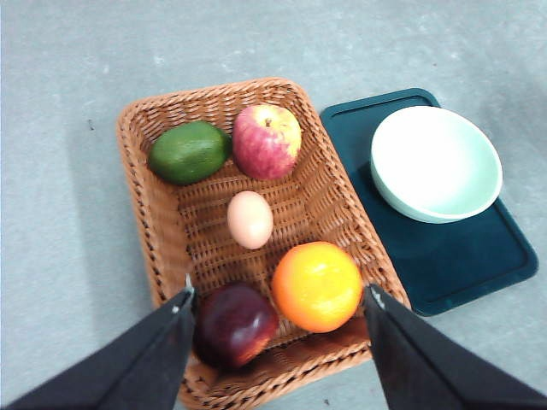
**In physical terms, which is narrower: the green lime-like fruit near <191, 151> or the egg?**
egg

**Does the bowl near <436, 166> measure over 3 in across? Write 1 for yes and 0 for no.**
1

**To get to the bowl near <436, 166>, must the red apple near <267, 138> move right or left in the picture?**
right

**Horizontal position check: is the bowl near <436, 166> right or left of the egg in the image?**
right

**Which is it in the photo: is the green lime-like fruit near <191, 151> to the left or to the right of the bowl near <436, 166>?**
left

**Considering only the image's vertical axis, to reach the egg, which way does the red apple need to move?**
down

